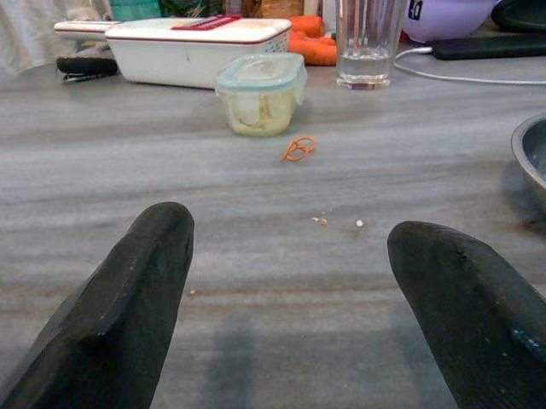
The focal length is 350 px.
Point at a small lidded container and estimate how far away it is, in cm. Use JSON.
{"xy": [260, 91], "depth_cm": 24.8}
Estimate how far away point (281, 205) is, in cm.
19.8
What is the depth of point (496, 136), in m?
0.25
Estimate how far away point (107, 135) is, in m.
0.29
